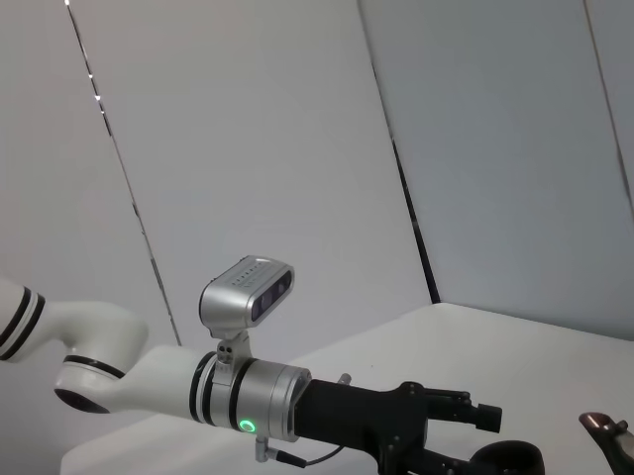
Question: Along the viewing direction, how far away is the surface at (x=280, y=82), in cm? Tell me briefly.
Answer: I'd estimate 89.2 centimetres.

Question: So how far away from us is the surface at (x=147, y=237) in this picture, in cm? Tell me briefly.
Answer: I'd say 83.3 centimetres.

Question: What is the true 3D distance from the surface at (x=421, y=218) to the surface at (x=280, y=82), in cm? Tell me briefly.
Answer: Roughly 30.9 centimetres in a straight line.

Question: I'd like to know the distance between the surface at (x=208, y=455) and the surface at (x=147, y=237). (in cm) Tell me briefly.
Answer: That's roughly 32.1 centimetres.

Question: Which of these two is further from the camera: the surface at (x=51, y=97), the surface at (x=421, y=218)? Tell me briefly.
Answer: That's the surface at (x=421, y=218).

